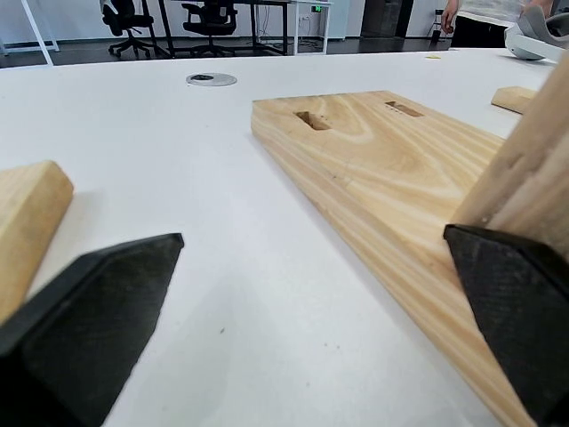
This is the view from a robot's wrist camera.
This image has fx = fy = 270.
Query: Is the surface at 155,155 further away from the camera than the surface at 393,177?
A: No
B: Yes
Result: B
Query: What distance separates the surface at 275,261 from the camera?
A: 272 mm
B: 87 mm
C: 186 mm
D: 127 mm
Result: D
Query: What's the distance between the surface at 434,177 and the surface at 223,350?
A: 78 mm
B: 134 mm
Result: B
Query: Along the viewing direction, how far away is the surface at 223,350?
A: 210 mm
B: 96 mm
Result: B
